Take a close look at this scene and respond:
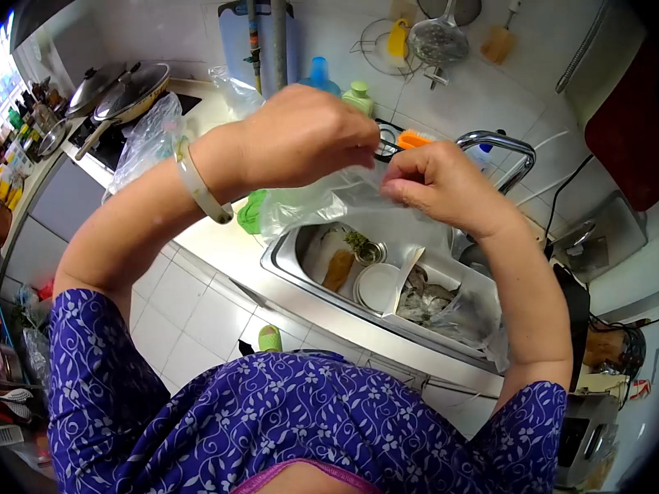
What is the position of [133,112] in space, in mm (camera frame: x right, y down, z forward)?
(-604, -414, 521)

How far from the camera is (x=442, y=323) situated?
18.06 inches

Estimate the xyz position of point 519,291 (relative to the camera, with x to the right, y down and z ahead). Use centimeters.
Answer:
(18.0, 4.3, 18.8)

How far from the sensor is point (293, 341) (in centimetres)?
120.0

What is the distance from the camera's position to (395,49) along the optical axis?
40.7 centimetres

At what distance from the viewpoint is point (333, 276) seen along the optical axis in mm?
730

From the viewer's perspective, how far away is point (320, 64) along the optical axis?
1.616 feet

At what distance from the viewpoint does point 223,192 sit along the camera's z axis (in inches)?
6.65

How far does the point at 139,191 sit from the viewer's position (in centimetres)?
14.2

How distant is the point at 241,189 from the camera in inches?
6.83

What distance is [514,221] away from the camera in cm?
17.0

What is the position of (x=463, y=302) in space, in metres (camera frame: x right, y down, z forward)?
(0.291, 0.121, 0.483)
